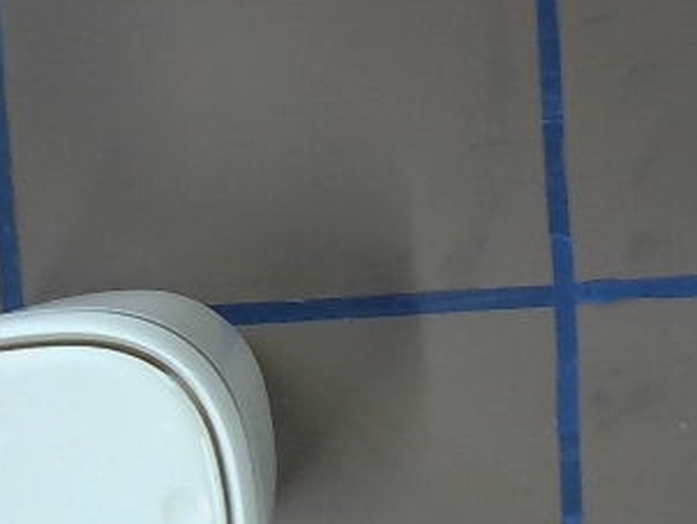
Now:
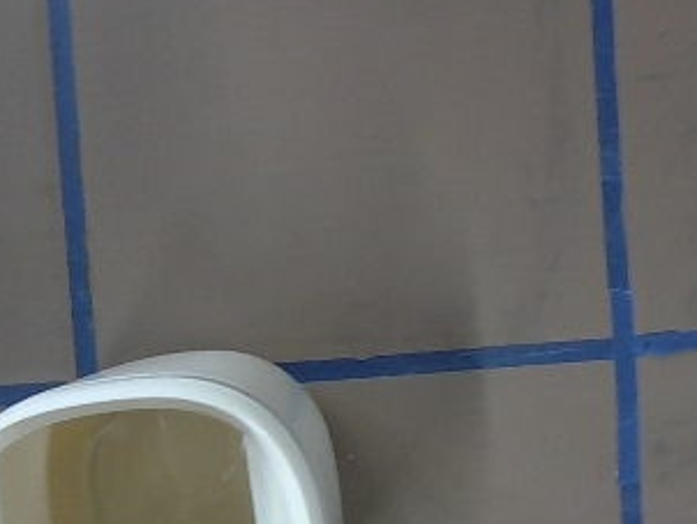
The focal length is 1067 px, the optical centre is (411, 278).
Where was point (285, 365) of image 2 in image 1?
[217, 308]
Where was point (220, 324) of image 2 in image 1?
[151, 265]
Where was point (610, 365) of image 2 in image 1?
[550, 313]
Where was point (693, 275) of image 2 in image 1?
[634, 223]
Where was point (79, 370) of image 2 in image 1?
[4, 308]
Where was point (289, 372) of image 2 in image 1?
[222, 315]
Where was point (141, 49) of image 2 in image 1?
out of view
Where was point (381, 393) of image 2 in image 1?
[317, 338]
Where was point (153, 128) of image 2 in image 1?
[82, 60]
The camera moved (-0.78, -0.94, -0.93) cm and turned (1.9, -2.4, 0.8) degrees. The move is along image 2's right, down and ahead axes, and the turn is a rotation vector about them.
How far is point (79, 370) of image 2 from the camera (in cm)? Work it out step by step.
In image 1: (4, 308)
Lens distortion: small
Without the rotation = (4, 308) rotated by (-1.9, 2.4, -0.8) degrees = (55, 348)
Disparity in x = 55 − 79 = -24 px
Pixels from centre = 55 − 411 = -356 px
Depth = (focal length × move right − pixels from centre × move ahead) ÷ disparity = (1067 × (-0.78) − (-356) × (-0.93)) ÷ (-24) = (-832.26 − 331.08) ÷ (-24) = -1163.34 ÷ (-24) = 48.5 cm
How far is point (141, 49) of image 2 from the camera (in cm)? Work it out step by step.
In image 1: out of view, so can't triangulate
Depth ≈ 47.3 cm
